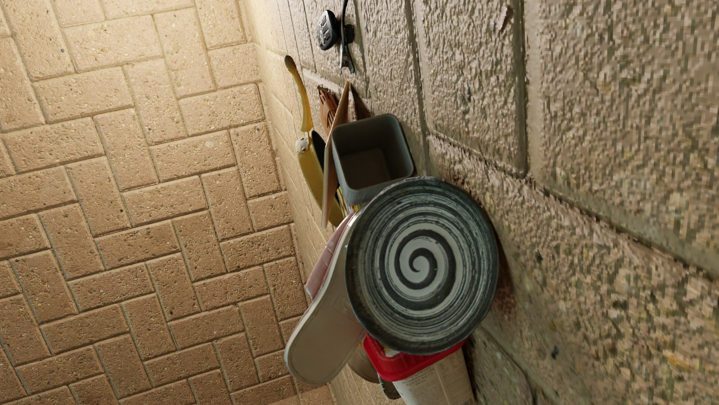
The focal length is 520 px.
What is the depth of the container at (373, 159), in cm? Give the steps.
Endpoints: (342, 123), (368, 201)
Physical span ~ 11.2 cm
Span in the image = sqrt((368 - 342)**2 + (201 - 123)**2) = 82 px
Distance = focal length * physical span / span in the image = 520 * 11.2 / 82 = 71.0 cm
